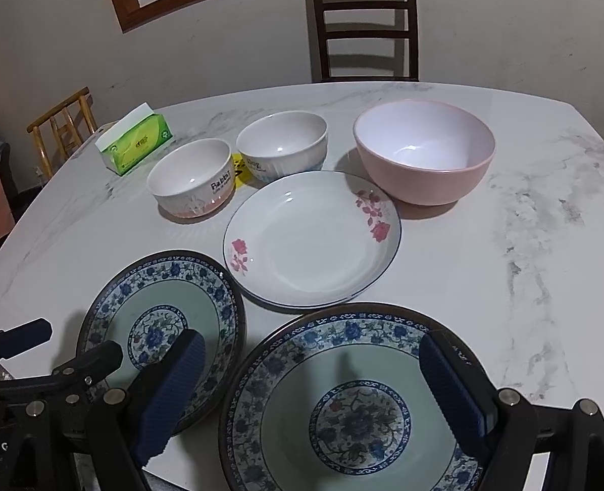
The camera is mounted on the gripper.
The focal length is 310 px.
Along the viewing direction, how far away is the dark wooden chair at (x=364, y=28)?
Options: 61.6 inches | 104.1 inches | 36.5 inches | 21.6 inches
36.5 inches

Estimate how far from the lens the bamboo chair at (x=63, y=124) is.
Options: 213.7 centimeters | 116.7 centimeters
116.7 centimeters

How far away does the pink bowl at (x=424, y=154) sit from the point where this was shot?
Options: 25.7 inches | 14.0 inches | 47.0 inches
14.0 inches

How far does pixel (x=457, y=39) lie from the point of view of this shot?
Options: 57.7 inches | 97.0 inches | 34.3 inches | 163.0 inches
34.3 inches

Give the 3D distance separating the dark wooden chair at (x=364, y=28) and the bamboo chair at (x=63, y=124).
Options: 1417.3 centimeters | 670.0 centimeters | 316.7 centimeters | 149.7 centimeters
149.7 centimeters

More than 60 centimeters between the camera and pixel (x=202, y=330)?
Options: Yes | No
No

